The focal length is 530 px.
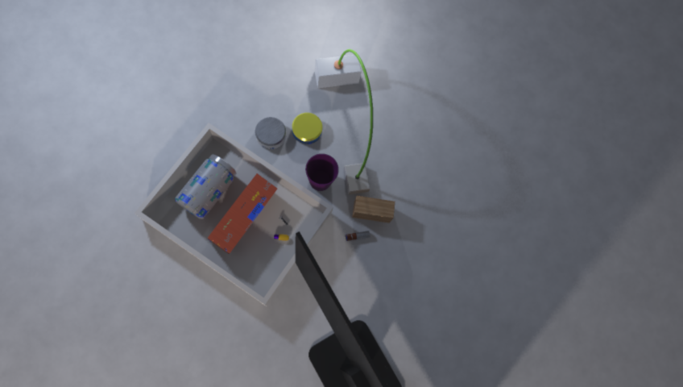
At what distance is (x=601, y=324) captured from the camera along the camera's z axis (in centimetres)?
143.7

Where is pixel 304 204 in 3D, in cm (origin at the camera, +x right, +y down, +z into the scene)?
(-10.2, 3.0, 145.0)

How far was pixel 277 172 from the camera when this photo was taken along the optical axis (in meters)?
1.392

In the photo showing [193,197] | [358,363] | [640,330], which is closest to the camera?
[358,363]

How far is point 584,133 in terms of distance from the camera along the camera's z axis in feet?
5.193

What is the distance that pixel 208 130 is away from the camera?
4.615 ft

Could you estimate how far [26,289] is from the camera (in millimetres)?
1334

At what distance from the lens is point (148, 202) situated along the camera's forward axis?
1.342m

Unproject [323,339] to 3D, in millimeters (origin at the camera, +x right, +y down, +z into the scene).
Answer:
(-46, 372, 1356)

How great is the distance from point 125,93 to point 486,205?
106.1 cm

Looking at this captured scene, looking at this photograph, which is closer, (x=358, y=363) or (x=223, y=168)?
(x=358, y=363)

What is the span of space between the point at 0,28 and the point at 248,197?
0.885 metres

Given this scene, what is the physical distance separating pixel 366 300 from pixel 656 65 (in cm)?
117.6

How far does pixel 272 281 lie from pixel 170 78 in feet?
2.126

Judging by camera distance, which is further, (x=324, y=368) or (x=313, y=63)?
(x=313, y=63)

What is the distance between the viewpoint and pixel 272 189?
1379mm

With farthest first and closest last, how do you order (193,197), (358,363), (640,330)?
(640,330)
(193,197)
(358,363)

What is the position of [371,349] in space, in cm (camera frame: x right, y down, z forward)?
(7.7, 39.7, 135.9)

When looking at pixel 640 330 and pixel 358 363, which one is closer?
pixel 358 363

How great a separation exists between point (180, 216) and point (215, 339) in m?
0.334

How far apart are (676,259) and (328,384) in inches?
40.82

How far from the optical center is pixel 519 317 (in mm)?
1423

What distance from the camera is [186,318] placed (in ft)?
4.426
